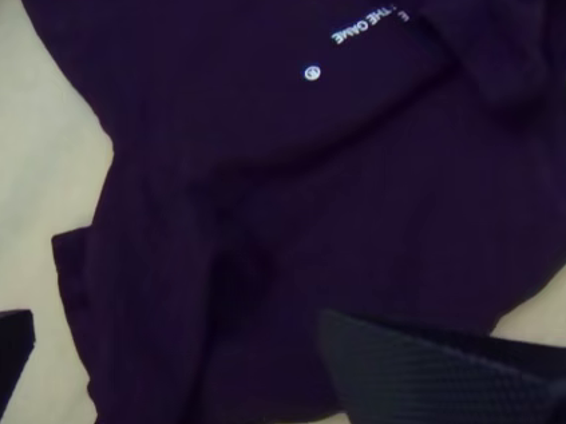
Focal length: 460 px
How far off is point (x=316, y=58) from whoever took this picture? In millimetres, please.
258 mm

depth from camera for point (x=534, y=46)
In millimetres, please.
201 mm

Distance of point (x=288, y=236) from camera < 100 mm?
nope

